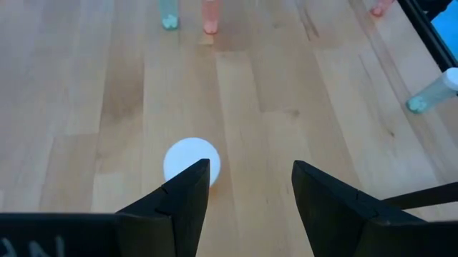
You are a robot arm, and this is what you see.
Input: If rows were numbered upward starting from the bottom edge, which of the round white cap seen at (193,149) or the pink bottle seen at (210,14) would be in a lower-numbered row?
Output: the round white cap
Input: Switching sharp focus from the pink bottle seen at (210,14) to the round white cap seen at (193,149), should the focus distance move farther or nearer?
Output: nearer
